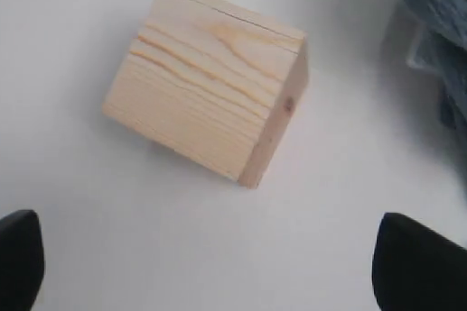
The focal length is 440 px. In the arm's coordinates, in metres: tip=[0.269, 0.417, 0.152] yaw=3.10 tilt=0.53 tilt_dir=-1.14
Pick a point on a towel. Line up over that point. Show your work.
Towel: pixel (457, 43)
Where the gripper would land: (265, 225)
Error right in the image ≈ 0.089 m
Error up in the image ≈ 0.087 m
Image right, in the arm's axes = (cos(yaw), sin(yaw)) = (cos(3.10), sin(3.10)) = (-0.999, 0.042)
Image up, in the arm's axes = (-sin(yaw), cos(yaw)) = (-0.042, -0.999)
Move = error right × image right + error up × image up = 0.089 × (-0.999, 0.042) + 0.087 × (-0.042, -0.999) = (-0.093, -0.083) m
Goal = tip + move = (0.269, 0.417) + (-0.093, -0.083) = (0.176, 0.334) m
Length of the move = √((-0.093)² + (-0.083)²) = 0.125 m
Lined up before moving (within 0.02 m)? 0.125 ≥ 0.02, so no
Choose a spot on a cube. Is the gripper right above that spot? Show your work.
Cube: pixel (209, 80)
Where the gripper would land: (265, 225)
Error right in the image ≈ -0.019 m
Error up in the image ≈ 0.072 m
Image right, in the arm's axes = (cos(yaw), sin(yaw)) = (cos(3.10), sin(3.10)) = (-0.999, 0.042)
Image up, in the arm's axes = (-sin(yaw), cos(yaw)) = (-0.042, -0.999)
Move = error right × image right + error up × image up = -0.019 × (-0.999, 0.042) + 0.072 × (-0.042, -0.999) = (0.016, -0.073) m
Goal = tip + move = (0.269, 0.417) + (0.016, -0.073) = (0.285, 0.344) m
Length of the move = √(0.016² + (-0.073)²) = 0.075 m
Lined up (within 0.02 m)? 0.075 ≥ 0.02, so no
